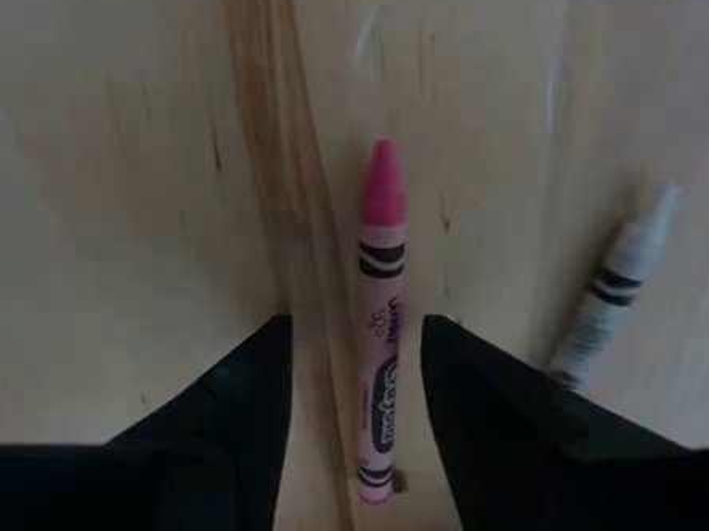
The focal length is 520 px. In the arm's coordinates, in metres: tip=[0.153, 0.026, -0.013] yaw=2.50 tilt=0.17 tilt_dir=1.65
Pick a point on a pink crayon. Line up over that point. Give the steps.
Pink crayon: pixel (380, 300)
Spot straight below the gripper: (361, 333)
Error right in the image: about 0.003 m
Error up in the image: about 0.010 m
Image right, in the arm's axes = (cos(yaw), sin(yaw)) = (cos(2.50), sin(2.50)) = (-0.801, 0.598)
Image up, in the arm's axes = (-sin(yaw), cos(yaw)) = (-0.598, -0.801)
Move = error right * image right + error up * image up = 0.003 * (-0.801, 0.598) + 0.010 * (-0.598, -0.801) = (-0.008, -0.006) m
New position = tip + move = (0.153, 0.026) + (-0.008, -0.006) = (0.145, 0.020) m
Distance to move = sqrt((-0.008)^2 + (-0.006)^2) = 0.010 m
Lined up before the move (within 0.02 m)? 0.010 < 0.02, so yes
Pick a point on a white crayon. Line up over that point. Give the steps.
White crayon: pixel (615, 281)
Spot straight below the gripper: (361, 333)
Error right in the image: about 0.056 m
Error up in the image: about 0.008 m
Image right, in the arm's axes = (cos(yaw), sin(yaw)) = (cos(2.50), sin(2.50)) = (-0.801, 0.598)
Image up, in the arm's axes = (-sin(yaw), cos(yaw)) = (-0.598, -0.801)
Move = error right * image right + error up * image up = 0.056 * (-0.801, 0.598) + 0.008 * (-0.598, -0.801) = (-0.050, 0.027) m
New position = tip + move = (0.153, 0.026) + (-0.050, 0.027) = (0.103, 0.053) m
Distance to move = sqrt((-0.050)^2 + 0.027^2) = 0.057 m
Lined up before the move (within 0.02 m)? 0.057 >= 0.02, so no
